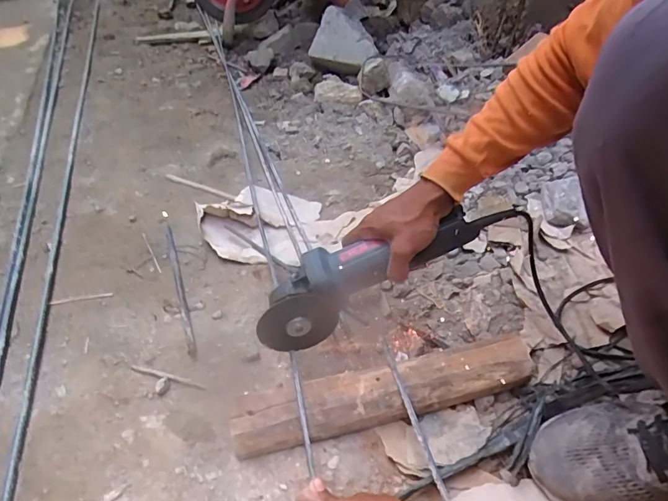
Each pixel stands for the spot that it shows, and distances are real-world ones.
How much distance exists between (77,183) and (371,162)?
633 mm

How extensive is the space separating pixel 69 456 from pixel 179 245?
36.0 cm

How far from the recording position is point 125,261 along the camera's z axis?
79.2 cm

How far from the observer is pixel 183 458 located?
20.33 inches

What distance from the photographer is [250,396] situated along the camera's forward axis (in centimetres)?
52.8

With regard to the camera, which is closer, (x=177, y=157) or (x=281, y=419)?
(x=281, y=419)

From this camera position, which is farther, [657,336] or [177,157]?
[177,157]

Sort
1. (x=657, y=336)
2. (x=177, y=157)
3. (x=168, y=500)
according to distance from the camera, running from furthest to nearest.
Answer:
(x=177, y=157) > (x=168, y=500) > (x=657, y=336)

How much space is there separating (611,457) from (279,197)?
2.088ft

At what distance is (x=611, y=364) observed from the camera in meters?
0.57

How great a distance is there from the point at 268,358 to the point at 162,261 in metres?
0.29

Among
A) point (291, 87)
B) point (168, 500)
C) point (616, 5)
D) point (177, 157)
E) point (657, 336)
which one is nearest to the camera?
point (657, 336)

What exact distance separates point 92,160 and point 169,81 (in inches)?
18.13

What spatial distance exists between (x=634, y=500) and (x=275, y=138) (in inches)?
35.80

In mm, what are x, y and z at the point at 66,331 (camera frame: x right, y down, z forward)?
(-405, 122, 688)

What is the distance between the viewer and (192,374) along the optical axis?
60.7 cm

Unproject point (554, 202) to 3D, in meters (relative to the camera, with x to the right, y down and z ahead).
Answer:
(0.371, -0.081, 0.763)

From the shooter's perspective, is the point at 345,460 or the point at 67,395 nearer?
the point at 345,460

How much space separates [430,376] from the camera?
0.54 m

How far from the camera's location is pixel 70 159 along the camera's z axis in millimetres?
1069

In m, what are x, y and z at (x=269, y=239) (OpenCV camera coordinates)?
(-0.113, -0.020, 0.795)

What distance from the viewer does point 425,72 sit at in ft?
3.81

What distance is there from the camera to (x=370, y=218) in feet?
1.79
